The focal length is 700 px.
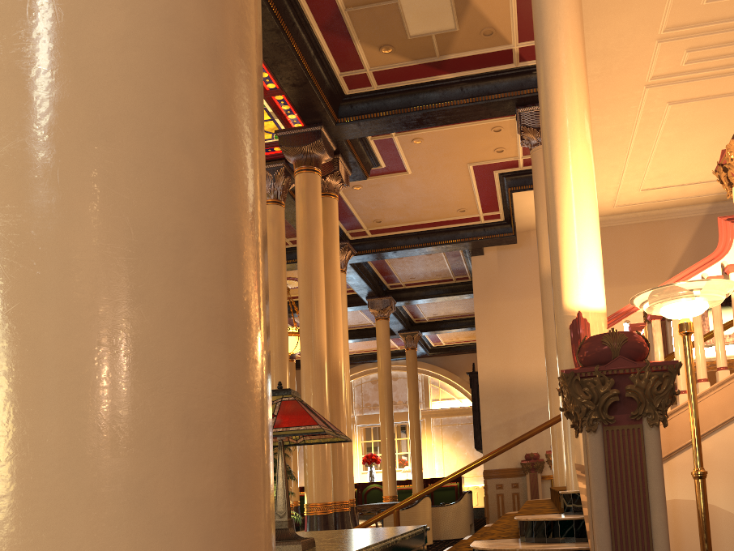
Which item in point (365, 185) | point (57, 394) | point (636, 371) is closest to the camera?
point (57, 394)

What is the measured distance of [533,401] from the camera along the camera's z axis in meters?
14.1

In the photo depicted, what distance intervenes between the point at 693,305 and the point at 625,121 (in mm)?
7896

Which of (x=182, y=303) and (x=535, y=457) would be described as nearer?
(x=182, y=303)

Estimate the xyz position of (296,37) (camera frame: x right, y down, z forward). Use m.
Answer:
(-0.80, -2.55, 8.47)

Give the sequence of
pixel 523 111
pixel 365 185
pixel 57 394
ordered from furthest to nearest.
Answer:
1. pixel 365 185
2. pixel 523 111
3. pixel 57 394

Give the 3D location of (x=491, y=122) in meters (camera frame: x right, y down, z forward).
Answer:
(1.77, -2.16, 10.68)

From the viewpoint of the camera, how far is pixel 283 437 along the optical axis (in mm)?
1836

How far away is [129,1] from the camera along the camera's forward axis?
26.2 inches

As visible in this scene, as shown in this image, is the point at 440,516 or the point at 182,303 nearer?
the point at 182,303

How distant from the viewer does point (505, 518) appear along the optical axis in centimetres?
729

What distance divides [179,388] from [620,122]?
11411 millimetres

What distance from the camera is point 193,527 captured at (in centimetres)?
56

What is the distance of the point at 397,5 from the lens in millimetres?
8292

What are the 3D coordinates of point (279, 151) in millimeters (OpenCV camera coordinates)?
(-1334, -1799, 11264)

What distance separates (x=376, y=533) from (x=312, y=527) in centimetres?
675

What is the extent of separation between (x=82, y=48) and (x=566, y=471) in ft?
14.4

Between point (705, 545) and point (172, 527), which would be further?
point (705, 545)

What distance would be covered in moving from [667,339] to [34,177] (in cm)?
890

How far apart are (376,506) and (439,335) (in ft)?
37.2

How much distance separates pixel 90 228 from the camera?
590 mm

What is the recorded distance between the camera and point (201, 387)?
0.60 meters

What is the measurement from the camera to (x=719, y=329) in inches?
178
